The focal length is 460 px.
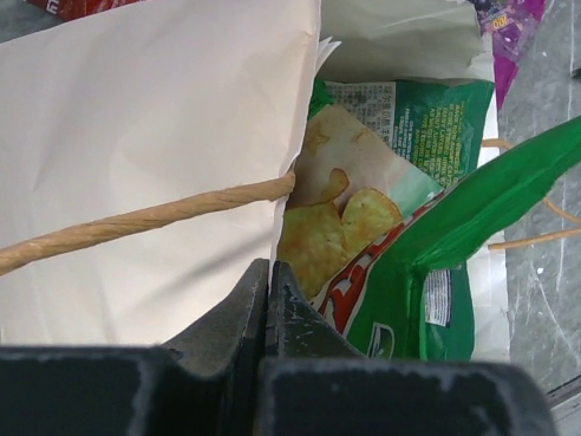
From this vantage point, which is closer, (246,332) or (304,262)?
(246,332)

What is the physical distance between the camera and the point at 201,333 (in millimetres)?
87

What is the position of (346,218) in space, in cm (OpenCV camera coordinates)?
(3.3, 0.0, 27.3)

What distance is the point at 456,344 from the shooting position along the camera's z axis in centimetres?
26.8

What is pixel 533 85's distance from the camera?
1.545ft

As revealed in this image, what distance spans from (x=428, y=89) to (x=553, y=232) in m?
0.295

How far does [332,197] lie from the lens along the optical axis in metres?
0.273

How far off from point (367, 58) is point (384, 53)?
1.0 centimetres

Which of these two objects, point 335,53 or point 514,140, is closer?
point 335,53

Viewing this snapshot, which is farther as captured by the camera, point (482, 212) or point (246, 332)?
point (482, 212)

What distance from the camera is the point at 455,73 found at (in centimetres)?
28.6

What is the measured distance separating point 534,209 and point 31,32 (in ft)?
1.647

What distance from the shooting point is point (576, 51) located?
0.478 metres

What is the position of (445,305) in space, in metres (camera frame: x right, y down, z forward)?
(0.092, 0.051, 0.272)

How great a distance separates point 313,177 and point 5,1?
301mm

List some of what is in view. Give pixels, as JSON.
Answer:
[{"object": "cord handle", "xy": [93, 233]}]

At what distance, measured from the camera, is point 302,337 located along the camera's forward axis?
0.085 m

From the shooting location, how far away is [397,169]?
0.275 metres
